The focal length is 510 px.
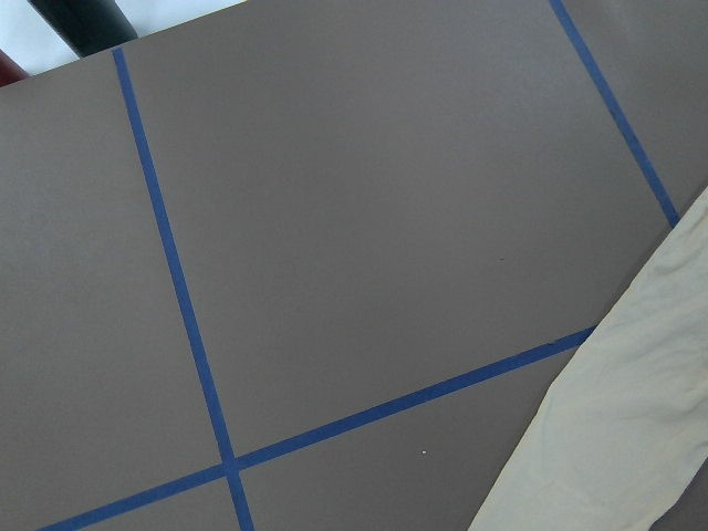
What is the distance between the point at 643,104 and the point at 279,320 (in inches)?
14.32

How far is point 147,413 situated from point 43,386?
92 mm

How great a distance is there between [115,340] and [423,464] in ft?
0.88

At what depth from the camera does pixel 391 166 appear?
44.7cm

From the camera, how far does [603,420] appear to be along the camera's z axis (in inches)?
15.24

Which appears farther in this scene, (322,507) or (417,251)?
(417,251)

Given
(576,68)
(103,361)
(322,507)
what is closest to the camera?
(322,507)

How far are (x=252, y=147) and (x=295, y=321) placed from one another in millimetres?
162

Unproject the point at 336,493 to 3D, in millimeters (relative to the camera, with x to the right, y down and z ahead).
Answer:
(-13, 171, 389)

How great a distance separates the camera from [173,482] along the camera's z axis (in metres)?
0.40

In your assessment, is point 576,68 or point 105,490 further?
point 576,68

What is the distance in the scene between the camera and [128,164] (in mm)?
463

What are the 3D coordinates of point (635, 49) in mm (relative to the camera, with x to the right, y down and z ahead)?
(251, -196, 458)

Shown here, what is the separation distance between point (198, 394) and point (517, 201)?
1.003 ft

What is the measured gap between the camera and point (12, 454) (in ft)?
1.34

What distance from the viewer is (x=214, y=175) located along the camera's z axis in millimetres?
456

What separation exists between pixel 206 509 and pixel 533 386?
0.27 meters

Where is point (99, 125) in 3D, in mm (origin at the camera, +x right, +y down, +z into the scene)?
(-236, -132, 474)

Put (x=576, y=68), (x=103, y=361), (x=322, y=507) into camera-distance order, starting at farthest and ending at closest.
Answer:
(x=576, y=68), (x=103, y=361), (x=322, y=507)

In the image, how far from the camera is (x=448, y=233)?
0.43 meters

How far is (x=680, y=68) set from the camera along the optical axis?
451mm

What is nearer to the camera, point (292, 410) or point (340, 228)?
point (292, 410)

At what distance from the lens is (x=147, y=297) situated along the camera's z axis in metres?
0.43
